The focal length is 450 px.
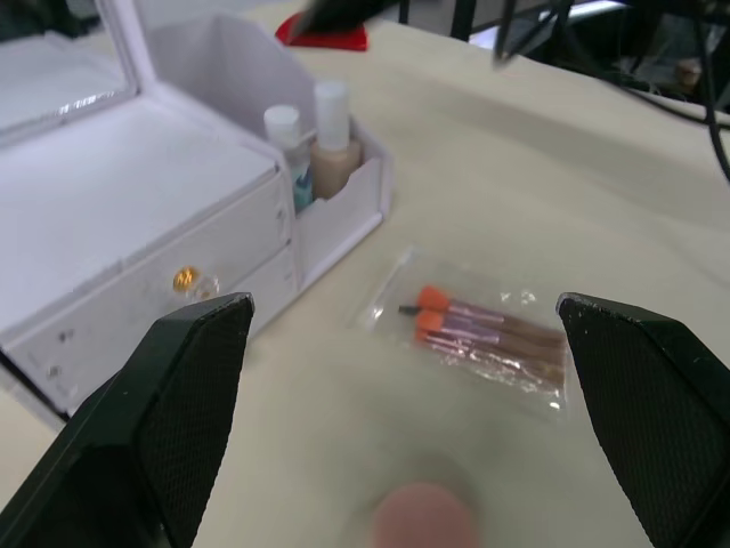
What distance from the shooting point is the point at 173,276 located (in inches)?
8.78

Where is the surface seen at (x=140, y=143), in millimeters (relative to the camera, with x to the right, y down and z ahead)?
(-137, -77, 275)

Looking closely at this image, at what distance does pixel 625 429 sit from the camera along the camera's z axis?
7.5 cm

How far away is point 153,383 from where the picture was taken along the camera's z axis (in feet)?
0.202

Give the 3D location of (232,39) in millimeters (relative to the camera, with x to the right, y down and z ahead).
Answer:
(-110, -194, 377)

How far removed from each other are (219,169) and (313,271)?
0.370ft

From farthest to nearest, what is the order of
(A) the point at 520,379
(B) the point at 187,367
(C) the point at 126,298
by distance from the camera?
1. (A) the point at 520,379
2. (C) the point at 126,298
3. (B) the point at 187,367

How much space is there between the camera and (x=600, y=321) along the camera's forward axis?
86 millimetres

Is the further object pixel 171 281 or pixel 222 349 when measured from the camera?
pixel 171 281

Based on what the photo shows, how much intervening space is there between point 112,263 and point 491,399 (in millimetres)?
232

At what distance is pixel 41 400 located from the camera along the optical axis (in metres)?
0.201

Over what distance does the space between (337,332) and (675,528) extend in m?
0.273

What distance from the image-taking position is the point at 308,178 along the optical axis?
337 mm

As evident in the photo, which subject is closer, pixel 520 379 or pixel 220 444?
pixel 220 444

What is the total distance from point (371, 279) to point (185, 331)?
0.296m

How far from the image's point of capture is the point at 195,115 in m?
0.290

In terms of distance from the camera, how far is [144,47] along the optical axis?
28.3cm

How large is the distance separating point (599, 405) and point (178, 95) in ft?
0.994

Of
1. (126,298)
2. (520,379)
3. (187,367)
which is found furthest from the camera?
(520,379)

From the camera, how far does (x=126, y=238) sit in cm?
21.4

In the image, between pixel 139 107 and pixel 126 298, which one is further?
pixel 139 107

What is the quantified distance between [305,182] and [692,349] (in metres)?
0.290

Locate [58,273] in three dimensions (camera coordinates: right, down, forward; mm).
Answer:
(-134, 2, 195)
